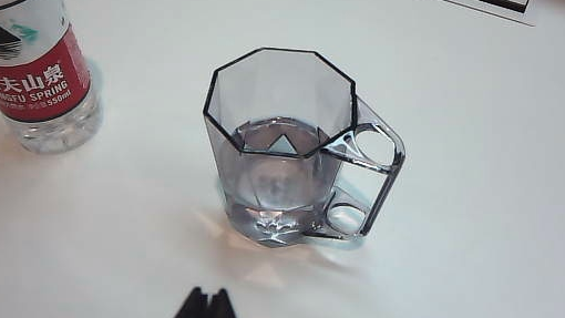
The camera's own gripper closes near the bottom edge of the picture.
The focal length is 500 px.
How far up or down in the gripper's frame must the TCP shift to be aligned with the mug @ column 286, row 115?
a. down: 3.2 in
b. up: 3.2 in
a
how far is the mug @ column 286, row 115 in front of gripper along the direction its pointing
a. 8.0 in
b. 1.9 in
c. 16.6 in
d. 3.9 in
a
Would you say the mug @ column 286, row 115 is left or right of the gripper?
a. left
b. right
b
